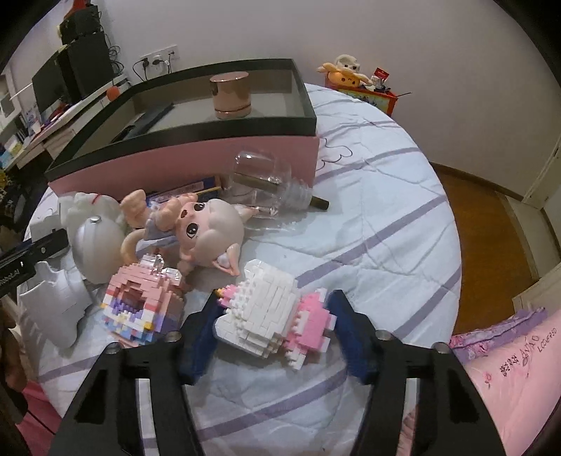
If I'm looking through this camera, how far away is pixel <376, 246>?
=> 132 mm.
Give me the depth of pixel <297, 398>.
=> 86 mm.
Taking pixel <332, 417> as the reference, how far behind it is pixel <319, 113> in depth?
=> 153 mm.
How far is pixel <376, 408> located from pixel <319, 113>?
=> 281 mm.
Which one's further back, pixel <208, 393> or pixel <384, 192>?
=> Pixel <384, 192>.
